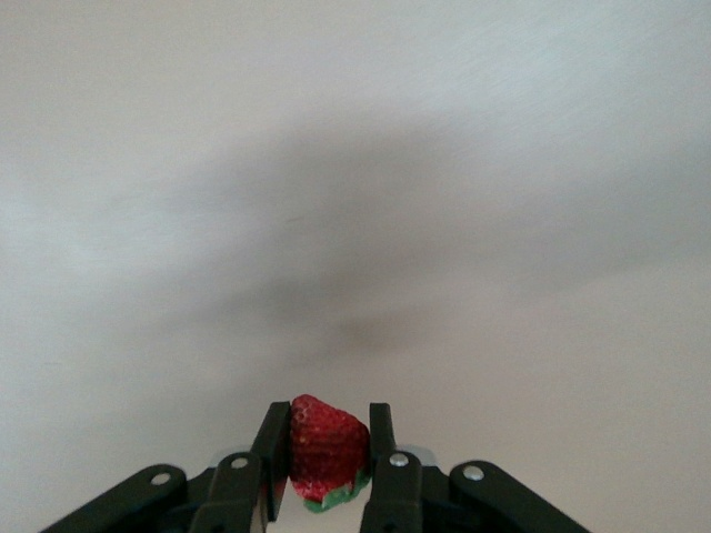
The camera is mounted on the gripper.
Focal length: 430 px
Q: Please report the distance between the lens and the spot at pixel <113, 262>. A rough figure will do.
A: 29 cm
Q: Tell me the distance between the spot at pixel <406, 169> and the spot at pixel <113, 262>. A rough figure will do.
A: 21 cm
Q: i need the depth for the spot at pixel <106, 484>
A rough figure will do.
A: 36 cm
Q: Is the spot at pixel <102, 420> more than 60 cm from where the picture was taken?
A: nope
Q: is the camera less than 10 cm away from the spot at pixel <406, 169>
A: nope
Q: I wonder if the spot at pixel <323, 242> is further away from the camera than the spot at pixel <479, 37>.
A: yep
Q: The spot at pixel <351, 211> — depth? A rough figure will do.
A: 26 cm
Q: Next, the distance between the spot at pixel <323, 242> and the spot at pixel <106, 484>. A rough figure will do.
A: 29 cm
